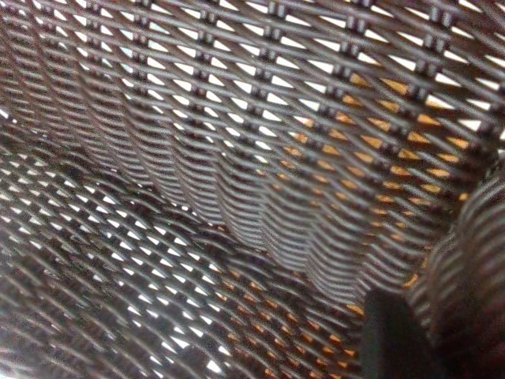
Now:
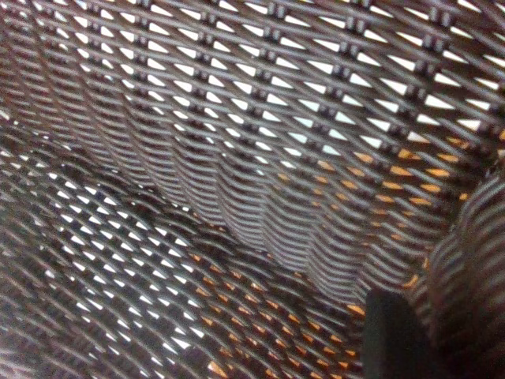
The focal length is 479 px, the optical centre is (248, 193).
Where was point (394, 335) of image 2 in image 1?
on the gripper
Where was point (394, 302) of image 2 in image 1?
on the gripper
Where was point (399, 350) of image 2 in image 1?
on the gripper
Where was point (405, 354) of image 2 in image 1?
on the gripper
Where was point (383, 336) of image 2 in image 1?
on the gripper
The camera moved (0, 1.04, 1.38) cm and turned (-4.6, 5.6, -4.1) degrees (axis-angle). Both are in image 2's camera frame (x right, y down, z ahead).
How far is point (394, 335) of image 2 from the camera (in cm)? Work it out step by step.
In image 1: it moves with the camera, so can't triangulate
Estimated depth ≈ 9.9 cm
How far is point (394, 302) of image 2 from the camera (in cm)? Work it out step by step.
In image 1: it moves with the camera, so can't triangulate
Estimated depth ≈ 11.4 cm
